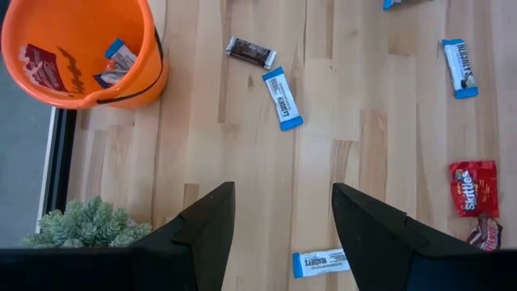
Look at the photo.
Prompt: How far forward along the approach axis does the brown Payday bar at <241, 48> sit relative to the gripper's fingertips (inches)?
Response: approx. 13.7in

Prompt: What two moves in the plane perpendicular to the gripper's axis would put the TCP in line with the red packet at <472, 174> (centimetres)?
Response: right by 30.6cm and down by 11.3cm

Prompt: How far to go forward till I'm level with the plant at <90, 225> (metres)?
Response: approx. 0.150m

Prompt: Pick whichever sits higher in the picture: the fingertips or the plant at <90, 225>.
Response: the fingertips

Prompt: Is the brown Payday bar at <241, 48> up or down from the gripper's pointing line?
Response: up

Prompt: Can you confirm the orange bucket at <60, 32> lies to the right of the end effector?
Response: no

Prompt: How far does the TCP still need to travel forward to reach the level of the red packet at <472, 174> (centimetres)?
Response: approx. 25.5cm

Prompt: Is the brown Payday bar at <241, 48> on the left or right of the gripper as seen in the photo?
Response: left

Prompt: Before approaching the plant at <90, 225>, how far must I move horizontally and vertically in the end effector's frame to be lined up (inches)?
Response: left by 8.0in and down by 5.1in

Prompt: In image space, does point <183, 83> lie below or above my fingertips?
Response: above

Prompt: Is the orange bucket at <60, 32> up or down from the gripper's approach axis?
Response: up

